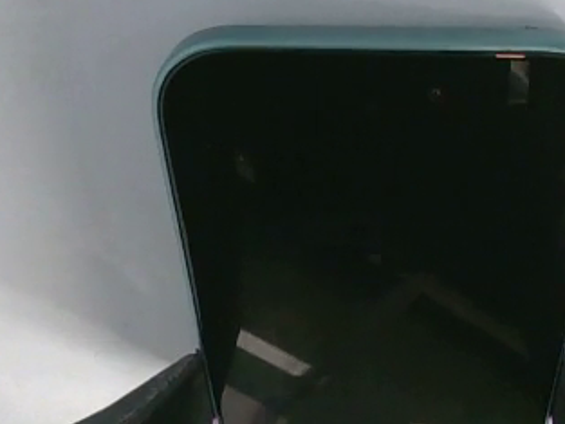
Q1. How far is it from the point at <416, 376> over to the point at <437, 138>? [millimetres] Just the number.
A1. 51

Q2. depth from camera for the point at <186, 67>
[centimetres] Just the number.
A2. 11.2

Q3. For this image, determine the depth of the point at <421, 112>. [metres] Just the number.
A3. 0.110

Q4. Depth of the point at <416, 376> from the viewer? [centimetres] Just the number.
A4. 13.6

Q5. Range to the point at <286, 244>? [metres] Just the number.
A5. 0.125

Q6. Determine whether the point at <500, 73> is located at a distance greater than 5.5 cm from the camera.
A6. yes

